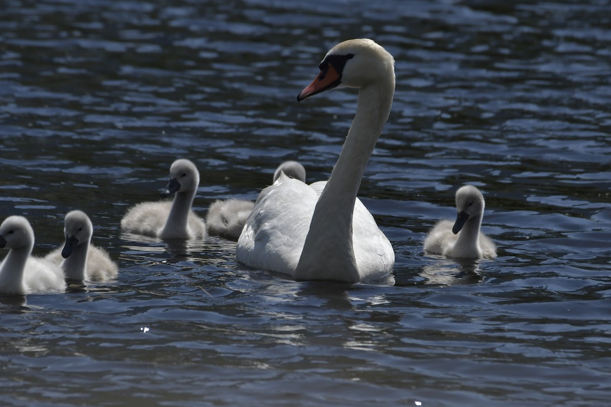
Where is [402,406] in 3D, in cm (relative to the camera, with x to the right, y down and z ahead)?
(57, 120, 1317)

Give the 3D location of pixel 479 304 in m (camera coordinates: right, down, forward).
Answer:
(1.35, 0.78, 17.32)

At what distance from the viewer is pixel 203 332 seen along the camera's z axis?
1545 cm

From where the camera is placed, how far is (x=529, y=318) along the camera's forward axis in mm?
16620

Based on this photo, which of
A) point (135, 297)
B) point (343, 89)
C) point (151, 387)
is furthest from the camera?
point (343, 89)

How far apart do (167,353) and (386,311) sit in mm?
2645

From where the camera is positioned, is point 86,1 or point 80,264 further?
point 86,1

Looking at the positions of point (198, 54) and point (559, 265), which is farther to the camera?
point (198, 54)

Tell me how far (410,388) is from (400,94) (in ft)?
71.2

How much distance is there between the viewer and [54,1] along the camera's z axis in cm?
4615

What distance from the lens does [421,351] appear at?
14913mm

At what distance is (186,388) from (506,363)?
7.60 feet

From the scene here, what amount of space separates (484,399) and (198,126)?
17261 millimetres

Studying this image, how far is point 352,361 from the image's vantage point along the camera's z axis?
47.5ft

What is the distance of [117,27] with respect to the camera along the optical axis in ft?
139

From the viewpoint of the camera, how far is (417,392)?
13.6 meters

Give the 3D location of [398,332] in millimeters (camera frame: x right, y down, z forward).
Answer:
(653, 909, 15741)

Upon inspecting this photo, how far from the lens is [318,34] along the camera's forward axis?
1665 inches

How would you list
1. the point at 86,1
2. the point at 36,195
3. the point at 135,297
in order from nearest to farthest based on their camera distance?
the point at 135,297, the point at 36,195, the point at 86,1

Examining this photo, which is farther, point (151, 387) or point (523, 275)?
point (523, 275)

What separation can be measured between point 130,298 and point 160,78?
18.9 meters

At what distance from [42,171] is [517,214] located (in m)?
5.49

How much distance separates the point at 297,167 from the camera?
23483 mm
